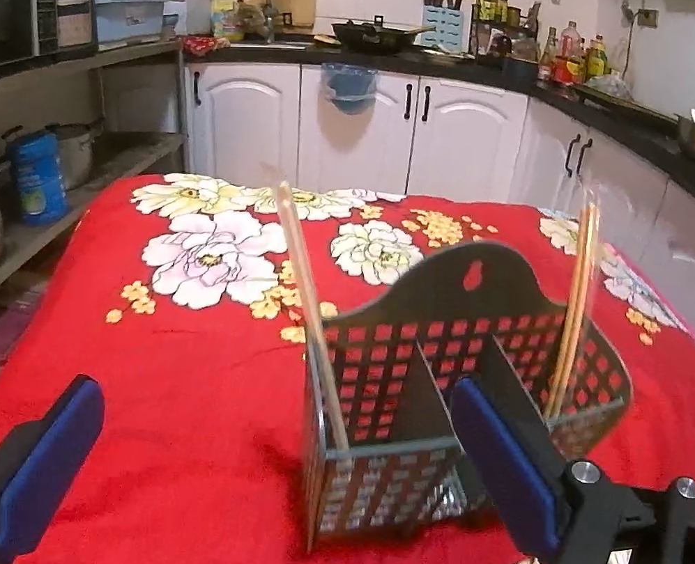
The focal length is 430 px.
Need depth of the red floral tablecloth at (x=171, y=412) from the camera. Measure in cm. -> 28.2 cm
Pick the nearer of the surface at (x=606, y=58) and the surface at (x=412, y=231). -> The surface at (x=412, y=231)
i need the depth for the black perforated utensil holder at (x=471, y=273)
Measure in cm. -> 21.8 cm
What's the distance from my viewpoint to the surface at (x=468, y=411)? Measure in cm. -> 10.5 cm
